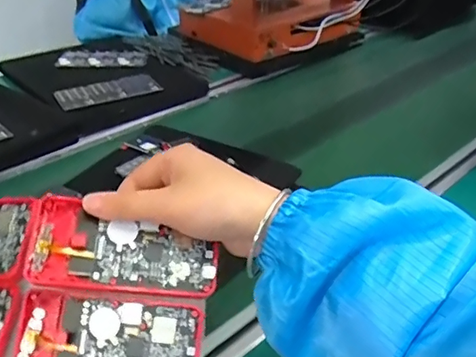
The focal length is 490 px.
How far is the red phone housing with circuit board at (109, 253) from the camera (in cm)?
33.2
